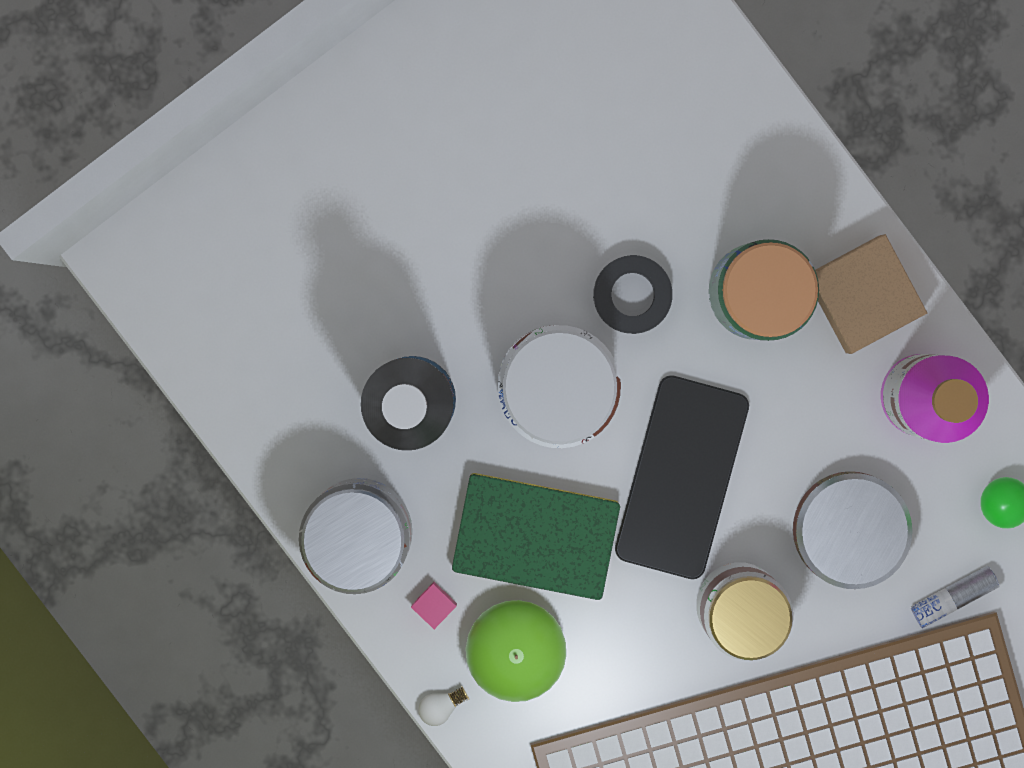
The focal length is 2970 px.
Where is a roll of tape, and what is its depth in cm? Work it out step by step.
Position in the image: (656, 306)
Edge pixels: (605, 266), (660, 321)
Size in pixels = √((660 − 605)² + (321 − 266)²) = 78 px
Real size ≈ 5.7 cm
Distance = focal length × real size ÷ size in pixels = 2970 × 5.7 ÷ 78 = 217.0 cm
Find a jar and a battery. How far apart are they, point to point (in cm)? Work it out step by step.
Jar: pixel (559, 386), depth ≈ 206.3 cm
Battery: pixel (955, 596), depth ≈ 218.2 cm
Offset in the image plane ≈ 33.2 cm
Depth offset = 218.2 − 206.3 = 11.9 cm
Distance = √(offset in the image plane² + depth offset²) = √(33.2² + 11.9²) = 35.3 cm
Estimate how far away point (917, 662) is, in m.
2.184
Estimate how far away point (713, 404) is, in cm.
218.8
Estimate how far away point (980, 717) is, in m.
2.185
